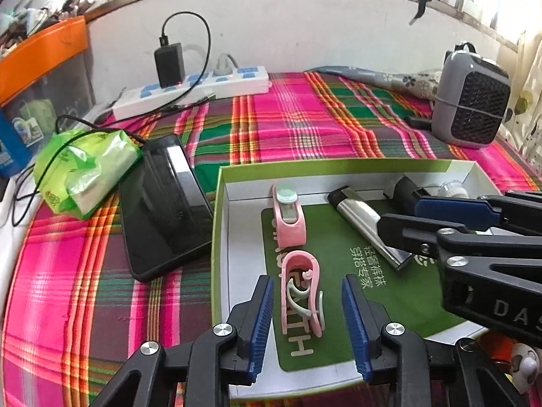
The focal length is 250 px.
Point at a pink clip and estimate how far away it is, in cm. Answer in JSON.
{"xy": [289, 217], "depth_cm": 16.1}
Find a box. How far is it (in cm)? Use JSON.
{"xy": [242, 239], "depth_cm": 16.9}
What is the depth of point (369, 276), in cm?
15.8
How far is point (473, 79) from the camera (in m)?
0.21
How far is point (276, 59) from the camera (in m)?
0.40
